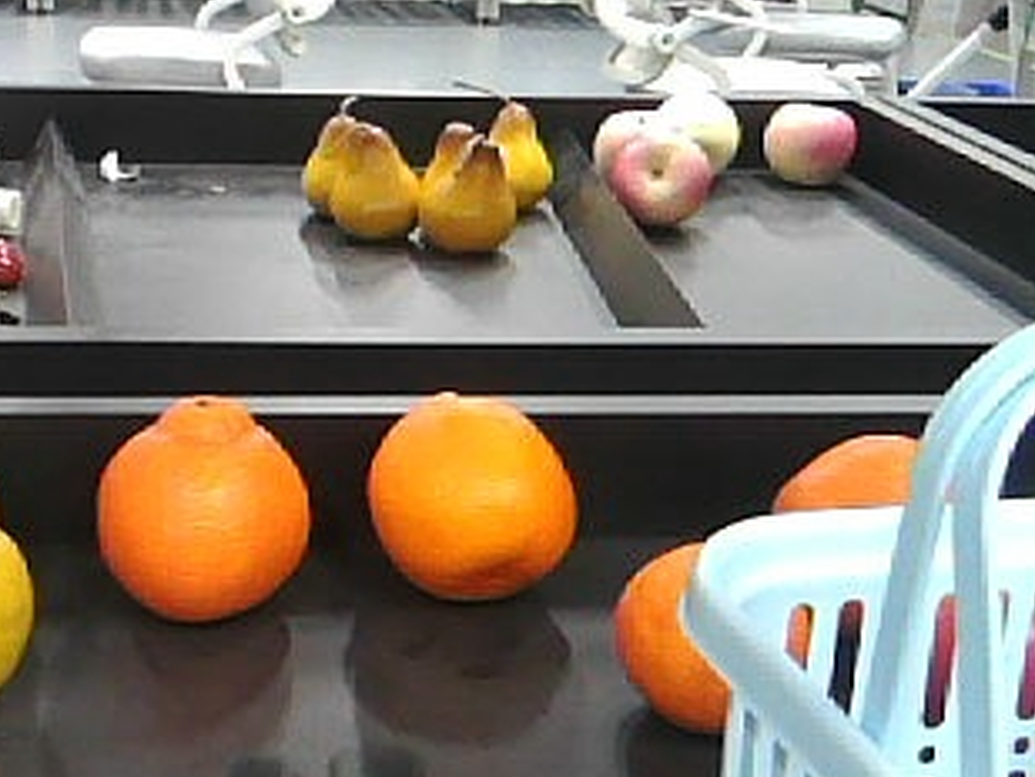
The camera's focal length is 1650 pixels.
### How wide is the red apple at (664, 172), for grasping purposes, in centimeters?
7.1 centimeters

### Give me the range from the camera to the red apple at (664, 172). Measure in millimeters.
1321 millimeters

